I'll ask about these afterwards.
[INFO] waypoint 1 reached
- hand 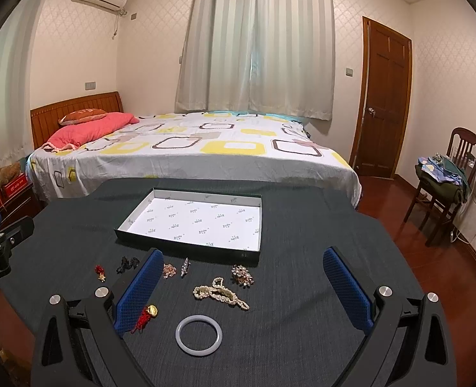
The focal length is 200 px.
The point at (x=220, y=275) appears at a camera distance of 34 centimetres.
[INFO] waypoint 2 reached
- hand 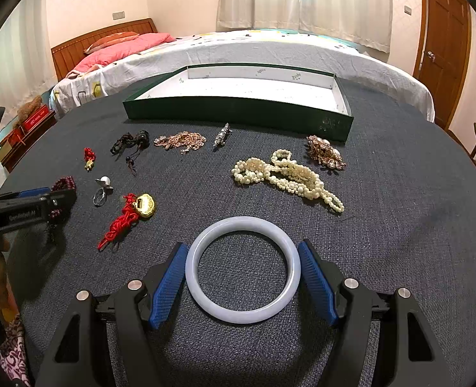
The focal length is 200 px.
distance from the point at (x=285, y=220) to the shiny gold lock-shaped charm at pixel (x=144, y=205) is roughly 11 centimetres
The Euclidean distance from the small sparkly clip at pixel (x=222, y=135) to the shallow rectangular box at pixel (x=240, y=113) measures 4 centimetres.
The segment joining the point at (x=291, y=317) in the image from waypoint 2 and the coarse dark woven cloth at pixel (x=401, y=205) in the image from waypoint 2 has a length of 14 centimetres.
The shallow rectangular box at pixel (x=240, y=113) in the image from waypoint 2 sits 22 centimetres from the camera.
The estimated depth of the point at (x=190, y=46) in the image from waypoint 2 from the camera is 52 centimetres.
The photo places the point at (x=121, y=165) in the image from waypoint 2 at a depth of 19 centimetres.
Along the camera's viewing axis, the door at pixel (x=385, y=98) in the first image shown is 161 centimetres out.
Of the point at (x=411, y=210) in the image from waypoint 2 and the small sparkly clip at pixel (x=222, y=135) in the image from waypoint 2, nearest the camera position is the point at (x=411, y=210) in the image from waypoint 2.
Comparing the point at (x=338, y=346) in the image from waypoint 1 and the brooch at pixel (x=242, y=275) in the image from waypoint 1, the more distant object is the brooch at pixel (x=242, y=275) in the image from waypoint 1.
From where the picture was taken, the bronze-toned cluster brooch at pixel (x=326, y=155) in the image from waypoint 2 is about 17 centimetres away.
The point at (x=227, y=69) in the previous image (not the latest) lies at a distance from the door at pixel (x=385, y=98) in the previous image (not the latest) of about 182 centimetres.
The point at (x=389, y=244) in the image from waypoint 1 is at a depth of 39 centimetres.
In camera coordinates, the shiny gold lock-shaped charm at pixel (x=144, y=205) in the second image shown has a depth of 15 centimetres.
